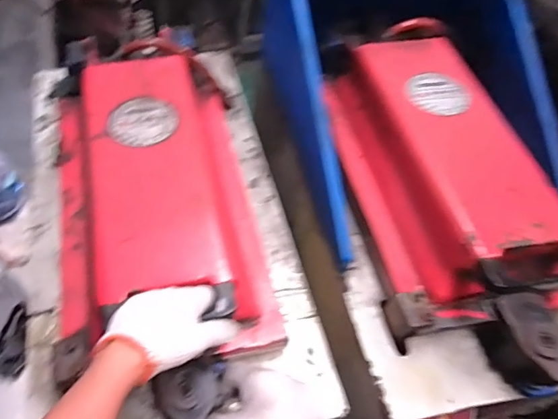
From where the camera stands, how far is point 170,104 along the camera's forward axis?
646 mm

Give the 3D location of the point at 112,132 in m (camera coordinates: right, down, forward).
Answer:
(-0.235, -0.109, 0.597)

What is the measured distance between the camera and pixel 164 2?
1768 millimetres

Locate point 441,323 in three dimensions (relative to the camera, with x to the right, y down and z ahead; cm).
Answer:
(20.9, 15.0, 61.1)

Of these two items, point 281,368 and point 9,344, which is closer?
point 281,368

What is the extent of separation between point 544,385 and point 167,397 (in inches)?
18.73

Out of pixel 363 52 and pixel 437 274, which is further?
pixel 363 52

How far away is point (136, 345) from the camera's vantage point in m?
0.386

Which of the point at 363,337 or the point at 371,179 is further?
the point at 371,179

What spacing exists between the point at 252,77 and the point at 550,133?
611 millimetres

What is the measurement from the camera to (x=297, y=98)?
2.477 ft

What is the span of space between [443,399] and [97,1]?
1554 mm

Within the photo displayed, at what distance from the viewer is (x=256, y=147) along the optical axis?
795 millimetres

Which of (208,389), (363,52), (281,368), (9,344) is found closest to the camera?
(208,389)

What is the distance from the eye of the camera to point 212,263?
1.760 ft

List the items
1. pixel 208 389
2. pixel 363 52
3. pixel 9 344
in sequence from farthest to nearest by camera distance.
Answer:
pixel 363 52
pixel 9 344
pixel 208 389

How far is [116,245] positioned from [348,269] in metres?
0.343

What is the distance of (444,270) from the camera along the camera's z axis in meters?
0.612

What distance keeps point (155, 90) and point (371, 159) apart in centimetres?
36.1

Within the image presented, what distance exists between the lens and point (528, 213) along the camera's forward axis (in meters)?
0.612

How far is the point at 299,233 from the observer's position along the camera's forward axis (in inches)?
32.23

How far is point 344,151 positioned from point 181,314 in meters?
0.439

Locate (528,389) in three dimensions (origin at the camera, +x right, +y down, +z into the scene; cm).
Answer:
(31.8, 23.4, 61.8)
